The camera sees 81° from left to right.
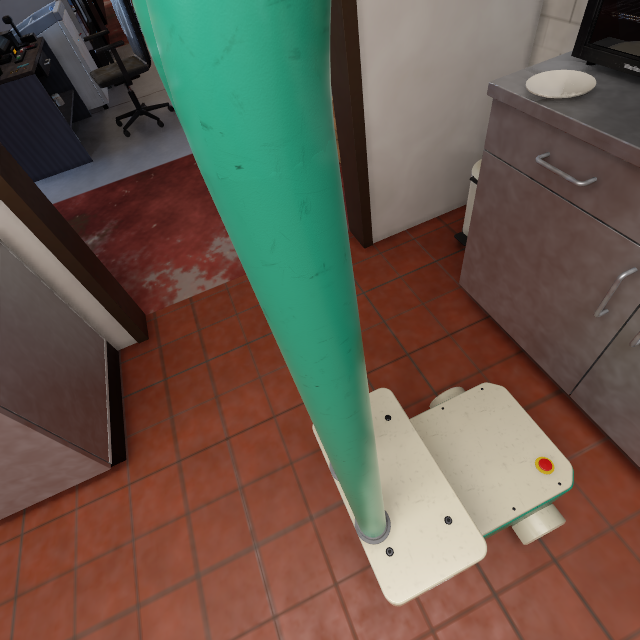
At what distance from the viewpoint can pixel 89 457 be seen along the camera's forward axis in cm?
126.2

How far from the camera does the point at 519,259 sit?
1.203 m

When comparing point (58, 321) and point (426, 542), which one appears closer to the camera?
point (426, 542)

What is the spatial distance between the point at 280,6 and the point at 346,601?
134.7 cm

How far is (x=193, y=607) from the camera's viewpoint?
3.761 ft

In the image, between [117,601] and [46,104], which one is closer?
[117,601]

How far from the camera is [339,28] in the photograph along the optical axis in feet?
4.190

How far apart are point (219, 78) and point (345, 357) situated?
0.174 meters

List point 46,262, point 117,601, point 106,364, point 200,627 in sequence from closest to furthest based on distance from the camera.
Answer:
point 200,627, point 117,601, point 46,262, point 106,364

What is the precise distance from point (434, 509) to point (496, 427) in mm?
402

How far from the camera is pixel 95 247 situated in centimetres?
242.6

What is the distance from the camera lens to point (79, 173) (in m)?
3.136

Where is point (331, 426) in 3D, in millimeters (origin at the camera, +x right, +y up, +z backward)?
(10, -93, -327)

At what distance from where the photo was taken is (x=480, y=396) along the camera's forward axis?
46.42 inches

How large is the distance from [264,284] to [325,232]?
4.3 cm

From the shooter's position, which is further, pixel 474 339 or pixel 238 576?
pixel 474 339

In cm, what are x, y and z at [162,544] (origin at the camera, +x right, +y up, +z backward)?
(-53.4, -76.1, -127.0)

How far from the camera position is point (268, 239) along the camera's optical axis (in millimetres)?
164

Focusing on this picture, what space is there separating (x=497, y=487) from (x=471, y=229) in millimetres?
868

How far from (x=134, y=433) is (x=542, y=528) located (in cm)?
147.2

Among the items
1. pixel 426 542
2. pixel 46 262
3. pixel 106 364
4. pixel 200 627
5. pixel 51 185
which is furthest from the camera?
pixel 51 185

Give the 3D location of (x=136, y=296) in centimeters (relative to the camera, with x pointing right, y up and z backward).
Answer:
(-101.2, 13.0, -206.8)

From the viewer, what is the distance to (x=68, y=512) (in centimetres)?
139.0
